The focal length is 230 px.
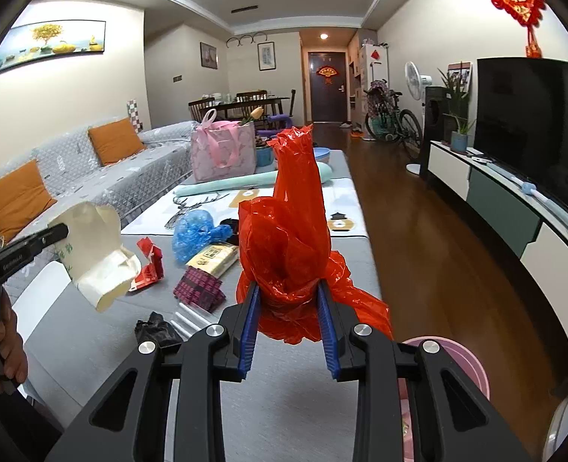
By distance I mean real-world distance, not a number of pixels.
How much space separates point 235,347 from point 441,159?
5.708ft

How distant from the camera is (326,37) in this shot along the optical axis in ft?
12.71

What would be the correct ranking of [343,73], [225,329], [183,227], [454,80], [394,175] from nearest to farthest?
[225,329]
[183,227]
[454,80]
[394,175]
[343,73]

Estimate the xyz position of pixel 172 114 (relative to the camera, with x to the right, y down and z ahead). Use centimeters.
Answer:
(-169.5, -177.4, 287.2)

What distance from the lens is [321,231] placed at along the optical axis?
11.0 cm

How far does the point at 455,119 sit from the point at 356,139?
101.68 inches

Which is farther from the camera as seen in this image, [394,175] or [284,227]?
[394,175]

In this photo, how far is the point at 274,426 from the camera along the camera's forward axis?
6.14 inches

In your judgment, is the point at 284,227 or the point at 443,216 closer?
the point at 284,227

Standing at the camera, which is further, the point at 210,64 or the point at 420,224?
the point at 210,64

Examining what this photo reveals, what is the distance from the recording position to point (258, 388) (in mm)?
193

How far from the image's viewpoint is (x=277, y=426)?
0.16 m

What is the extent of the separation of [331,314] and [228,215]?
0.47 m

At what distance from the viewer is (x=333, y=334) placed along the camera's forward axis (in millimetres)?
75

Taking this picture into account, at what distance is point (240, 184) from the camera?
64.8 centimetres

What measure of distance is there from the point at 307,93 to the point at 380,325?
19.885 feet

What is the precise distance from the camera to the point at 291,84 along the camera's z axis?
13.727 ft

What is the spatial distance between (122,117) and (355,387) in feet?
8.72

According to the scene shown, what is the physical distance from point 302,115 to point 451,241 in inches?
172.85

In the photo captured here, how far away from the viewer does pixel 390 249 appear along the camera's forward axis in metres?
1.04

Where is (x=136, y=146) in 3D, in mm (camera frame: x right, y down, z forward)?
(-1329, -755, 1658)

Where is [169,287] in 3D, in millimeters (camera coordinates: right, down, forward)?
(-183, 90, 327)

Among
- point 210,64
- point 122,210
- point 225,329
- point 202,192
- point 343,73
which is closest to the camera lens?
point 225,329
